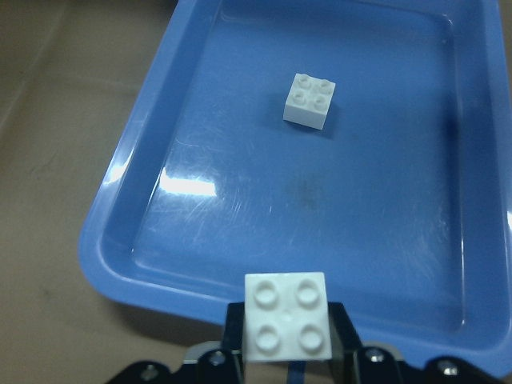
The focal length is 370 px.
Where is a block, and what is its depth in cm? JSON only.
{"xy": [286, 314], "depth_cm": 13.7}
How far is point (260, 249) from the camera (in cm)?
24.7
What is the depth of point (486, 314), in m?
0.220
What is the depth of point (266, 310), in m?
0.138
